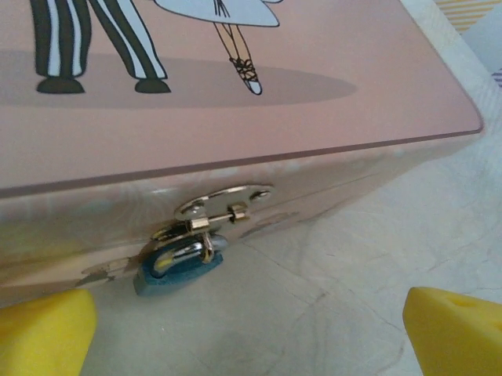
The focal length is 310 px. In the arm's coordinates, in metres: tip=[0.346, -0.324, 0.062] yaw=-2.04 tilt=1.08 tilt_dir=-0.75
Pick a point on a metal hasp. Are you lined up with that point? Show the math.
Metal hasp: at (223, 205)
Going straight down, the gripper lands at: (202, 324)
Gap right in the picture ≈ -0.022 m, ignoring height (the point only appears right of the landing spot because of the viewpoint)
Gap up in the picture ≈ 0.013 m
Picture right, in the arm's axes = (cos(yaw), sin(yaw)) = (cos(-2.04), sin(-2.04)) = (-0.452, -0.892)
Picture up, in the arm's axes = (-sin(yaw), cos(yaw)) = (0.892, -0.452)
Move = gap right × picture right + gap up × picture up = -0.022 × (-0.452, -0.892) + 0.013 × (0.892, -0.452) = (0.022, 0.014) m
Goal = tip + move = (0.346, -0.324) + (0.022, 0.014) = (0.368, -0.310) m
Distance to move = √(0.022² + 0.014²) = 0.026 m
Lined up (within 0.02 m)? 0.026 ≥ 0.02, so no
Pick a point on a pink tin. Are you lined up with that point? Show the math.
Pink tin: at (259, 103)
Going straight down, the gripper lands at: (202, 324)
Gap right in the picture ≈ -0.022 m, ignoring height (the point only appears right of the landing spot because of the viewpoint)
Gap up in the picture ≈ 0.032 m
Picture right, in the arm's axes = (cos(yaw), sin(yaw)) = (cos(-2.04), sin(-2.04)) = (-0.452, -0.892)
Picture up, in the arm's axes = (-sin(yaw), cos(yaw)) = (0.892, -0.452)
Move = gap right × picture right + gap up × picture up = -0.022 × (-0.452, -0.892) + 0.032 × (0.892, -0.452) = (0.038, 0.005) m
Goal = tip + move = (0.346, -0.324) + (0.038, 0.005) = (0.384, -0.319) m
Distance to move = √(0.038² + 0.005²) = 0.038 m
Lined up (within 0.02 m)? 0.038 ≥ 0.02, so no
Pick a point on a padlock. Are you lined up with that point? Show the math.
Padlock: at (169, 276)
Going straight down, the gripper lands at: (202, 324)
Gap right in the picture ≈ -0.025 m
Gap up in the picture ≈ 0.007 m
Picture right, in the arm's axes = (cos(yaw), sin(yaw)) = (cos(-2.04), sin(-2.04)) = (-0.452, -0.892)
Picture up, in the arm's axes = (-sin(yaw), cos(yaw)) = (0.892, -0.452)
Move = gap right × picture right + gap up × picture up = -0.025 × (-0.452, -0.892) + 0.007 × (0.892, -0.452) = (0.018, 0.019) m
Goal = tip + move = (0.346, -0.324) + (0.018, 0.019) = (0.364, -0.305) m
Distance to move = √(0.018² + 0.019²) = 0.026 m
Lined up (within 0.02 m)? 0.026 ≥ 0.02, so no
